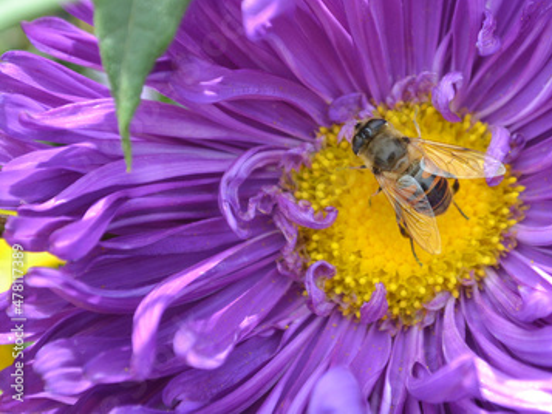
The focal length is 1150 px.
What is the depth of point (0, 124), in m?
0.105
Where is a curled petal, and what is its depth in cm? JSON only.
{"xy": [317, 291], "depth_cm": 11.4}
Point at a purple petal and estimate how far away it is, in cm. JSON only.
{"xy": [337, 394], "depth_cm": 9.4}
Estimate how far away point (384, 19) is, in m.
0.113
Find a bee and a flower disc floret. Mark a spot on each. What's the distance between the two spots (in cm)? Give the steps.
Bee: pixel (418, 176), depth: about 11.8 cm
Flower disc floret: pixel (381, 235), depth: about 11.9 cm
Gap across the image: about 0.7 cm
Depth gap = 11.9 - 11.8 = 0.1 cm
Straight-line distance = sqrt(gap across the image^2 + depth gap^2) = sqrt(0.7^2 + 0.1^2) = 0.7 cm
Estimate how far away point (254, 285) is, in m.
0.115
